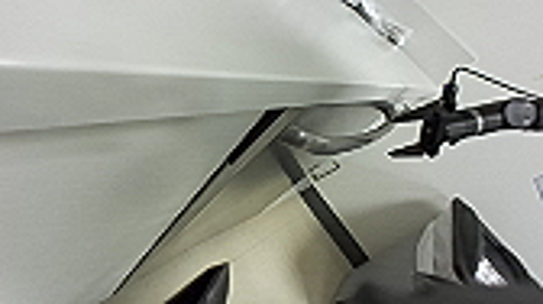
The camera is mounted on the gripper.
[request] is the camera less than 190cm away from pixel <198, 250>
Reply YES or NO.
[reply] YES
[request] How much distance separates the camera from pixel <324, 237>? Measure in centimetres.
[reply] 156.4cm
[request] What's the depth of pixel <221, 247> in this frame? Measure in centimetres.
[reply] 116.0cm
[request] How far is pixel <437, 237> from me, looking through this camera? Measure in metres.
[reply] 0.992m
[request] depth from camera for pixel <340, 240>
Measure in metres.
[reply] 1.530m
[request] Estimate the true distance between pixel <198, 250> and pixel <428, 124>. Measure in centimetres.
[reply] 87.3cm
